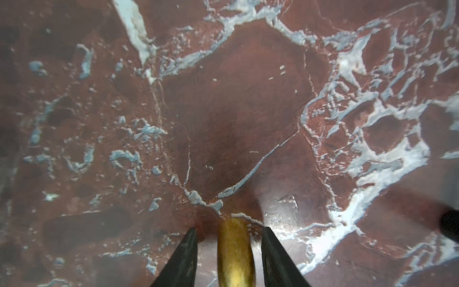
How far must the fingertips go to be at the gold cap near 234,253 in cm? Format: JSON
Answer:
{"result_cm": 2}
